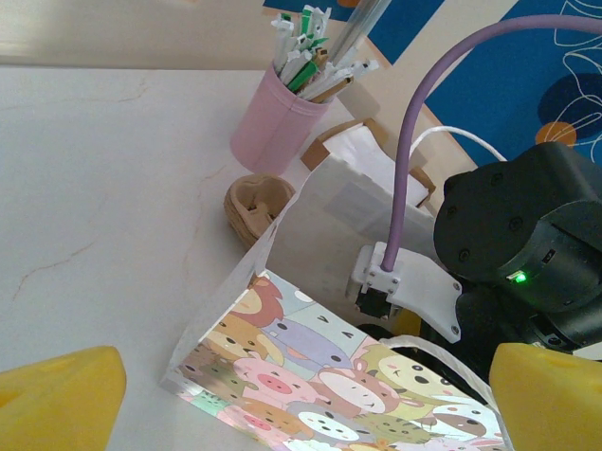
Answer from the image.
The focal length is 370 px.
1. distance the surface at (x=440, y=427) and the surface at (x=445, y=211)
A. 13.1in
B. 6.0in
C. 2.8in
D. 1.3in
B. 6.0in
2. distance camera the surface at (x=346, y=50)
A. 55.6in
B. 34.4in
B. 34.4in
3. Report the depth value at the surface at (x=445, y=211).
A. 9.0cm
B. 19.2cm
B. 19.2cm
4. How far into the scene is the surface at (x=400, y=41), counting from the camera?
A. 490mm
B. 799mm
B. 799mm
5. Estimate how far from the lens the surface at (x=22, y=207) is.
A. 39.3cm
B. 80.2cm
A. 39.3cm
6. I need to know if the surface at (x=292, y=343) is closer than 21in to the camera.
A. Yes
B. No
A. Yes
